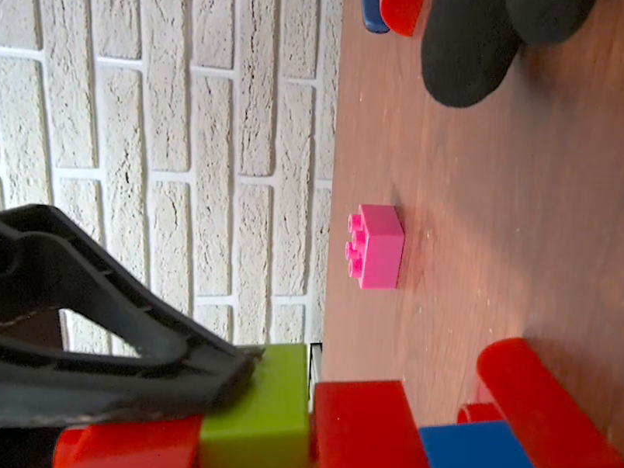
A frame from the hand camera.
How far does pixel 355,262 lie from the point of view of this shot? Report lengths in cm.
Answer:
27 cm
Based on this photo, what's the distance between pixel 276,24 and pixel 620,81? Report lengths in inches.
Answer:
22 in
